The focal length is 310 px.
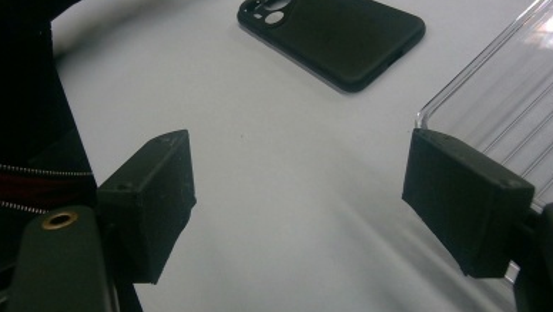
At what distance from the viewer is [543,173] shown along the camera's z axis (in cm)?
14.8

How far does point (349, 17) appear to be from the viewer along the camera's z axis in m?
0.24

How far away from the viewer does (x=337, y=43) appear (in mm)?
231

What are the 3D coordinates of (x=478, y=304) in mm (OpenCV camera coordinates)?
(86, 63, 131)

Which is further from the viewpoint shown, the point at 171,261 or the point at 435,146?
the point at 171,261

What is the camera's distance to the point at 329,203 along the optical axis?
0.584 feet

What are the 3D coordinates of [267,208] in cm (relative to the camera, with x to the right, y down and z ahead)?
(-0.6, 3.2, 19.0)

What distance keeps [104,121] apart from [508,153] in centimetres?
31.7

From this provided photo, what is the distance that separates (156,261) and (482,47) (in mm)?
225

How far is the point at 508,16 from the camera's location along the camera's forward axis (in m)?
0.20

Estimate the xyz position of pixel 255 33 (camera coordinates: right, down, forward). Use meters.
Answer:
(-0.019, -0.111, 0.280)

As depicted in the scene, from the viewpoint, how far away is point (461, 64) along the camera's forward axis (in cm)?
19.7

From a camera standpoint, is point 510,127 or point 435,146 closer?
point 435,146

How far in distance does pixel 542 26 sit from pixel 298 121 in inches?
6.42

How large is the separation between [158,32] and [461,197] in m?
0.36

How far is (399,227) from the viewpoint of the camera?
0.16 m

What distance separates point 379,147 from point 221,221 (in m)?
0.11

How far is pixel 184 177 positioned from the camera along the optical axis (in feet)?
0.32

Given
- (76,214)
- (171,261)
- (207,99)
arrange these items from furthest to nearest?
(207,99) → (171,261) → (76,214)

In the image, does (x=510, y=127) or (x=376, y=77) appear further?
(x=376, y=77)

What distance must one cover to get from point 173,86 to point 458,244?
269 mm

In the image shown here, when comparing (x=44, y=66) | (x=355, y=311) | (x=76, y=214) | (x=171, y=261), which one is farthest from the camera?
(x=44, y=66)

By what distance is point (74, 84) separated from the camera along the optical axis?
35.4 centimetres
